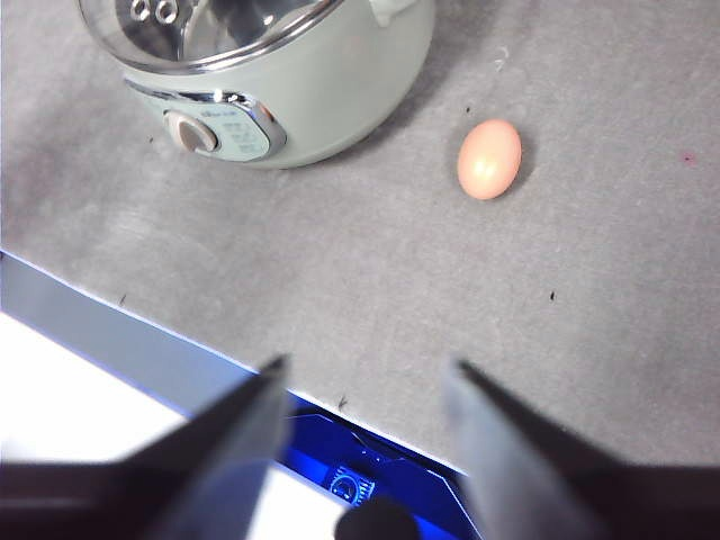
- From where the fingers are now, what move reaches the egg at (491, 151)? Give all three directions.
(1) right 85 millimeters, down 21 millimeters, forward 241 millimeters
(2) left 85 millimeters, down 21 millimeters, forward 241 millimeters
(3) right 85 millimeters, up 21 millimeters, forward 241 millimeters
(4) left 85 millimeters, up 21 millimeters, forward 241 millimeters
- 3
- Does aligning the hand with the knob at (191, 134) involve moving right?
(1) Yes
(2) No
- 2
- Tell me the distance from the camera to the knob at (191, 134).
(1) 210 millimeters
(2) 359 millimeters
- 2
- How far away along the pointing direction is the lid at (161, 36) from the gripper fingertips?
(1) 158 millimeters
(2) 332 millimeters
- 2
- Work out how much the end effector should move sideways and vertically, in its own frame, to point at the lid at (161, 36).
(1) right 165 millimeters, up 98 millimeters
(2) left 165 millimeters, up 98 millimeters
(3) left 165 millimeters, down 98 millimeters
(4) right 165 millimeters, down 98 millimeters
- 2
